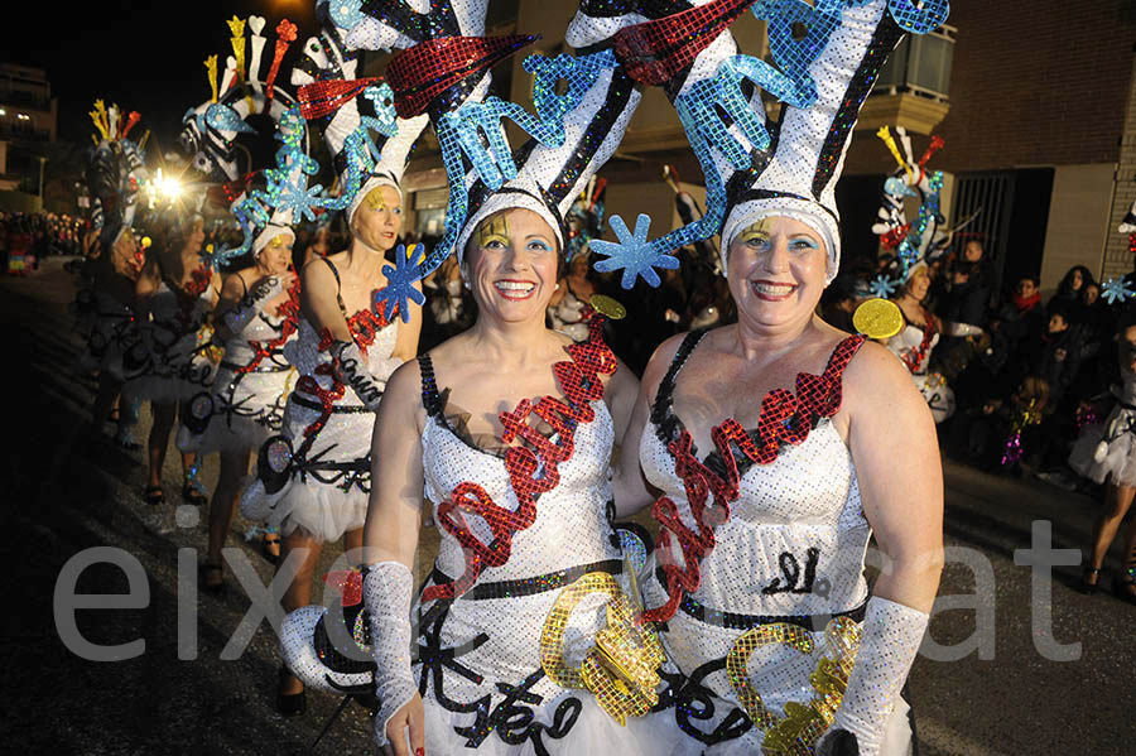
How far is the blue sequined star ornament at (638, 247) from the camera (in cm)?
243.4
